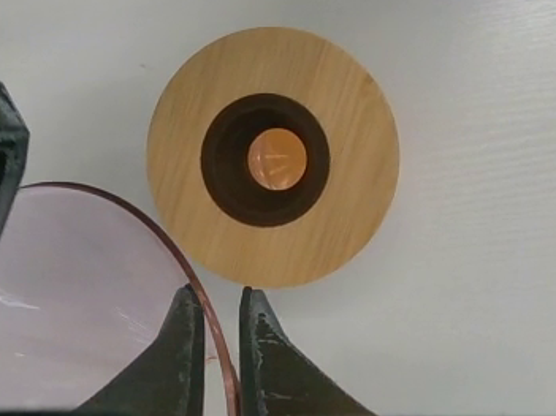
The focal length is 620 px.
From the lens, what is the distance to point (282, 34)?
0.280 meters

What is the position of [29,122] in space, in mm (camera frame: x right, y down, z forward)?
(-195, -67, 474)

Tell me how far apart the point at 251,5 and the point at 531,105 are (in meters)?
0.190

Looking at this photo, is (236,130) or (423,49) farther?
(423,49)

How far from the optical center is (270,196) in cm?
30.1

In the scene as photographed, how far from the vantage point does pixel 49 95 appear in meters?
0.467

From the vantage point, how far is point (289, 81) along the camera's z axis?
28.0cm

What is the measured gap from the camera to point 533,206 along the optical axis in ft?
1.282

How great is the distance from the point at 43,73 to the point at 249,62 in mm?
250

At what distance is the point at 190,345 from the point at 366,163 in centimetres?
18.5

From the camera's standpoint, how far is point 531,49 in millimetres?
382

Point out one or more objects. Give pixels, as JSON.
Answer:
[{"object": "dripper", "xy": [72, 299]}, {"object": "round wooden ring", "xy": [341, 157]}]

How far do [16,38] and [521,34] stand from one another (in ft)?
1.182

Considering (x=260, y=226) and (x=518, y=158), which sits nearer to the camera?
(x=260, y=226)

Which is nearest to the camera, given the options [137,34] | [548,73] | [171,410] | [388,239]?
[171,410]

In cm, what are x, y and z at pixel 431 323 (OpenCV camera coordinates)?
(10.1, 7.6, 41.3)

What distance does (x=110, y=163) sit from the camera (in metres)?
0.460

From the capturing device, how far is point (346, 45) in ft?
1.338
